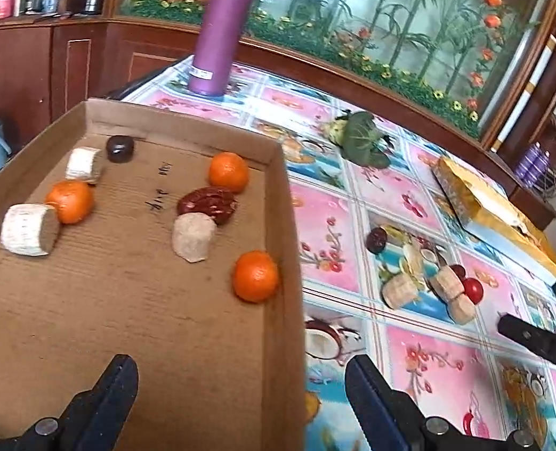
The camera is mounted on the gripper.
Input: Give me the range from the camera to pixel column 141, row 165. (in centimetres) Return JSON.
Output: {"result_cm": 27.1}
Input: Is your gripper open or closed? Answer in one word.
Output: Open
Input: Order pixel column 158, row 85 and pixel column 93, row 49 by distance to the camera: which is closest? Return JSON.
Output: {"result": "pixel column 158, row 85"}
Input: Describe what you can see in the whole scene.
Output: A brown cardboard box holding small orange, dark and beige items sits on a table with a colorful patterned covering of fruit and berry designs. More small items, a green leafy object, a purple cylinder and a yellow and white package are on the table to the right of or behind the box. Black gripper fingers show at the bottom edge, and a wood-framed panel with plants and flowers is in the background.
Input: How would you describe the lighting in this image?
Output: Bright and fairly even
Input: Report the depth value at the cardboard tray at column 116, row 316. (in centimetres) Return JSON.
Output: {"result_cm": 16.1}
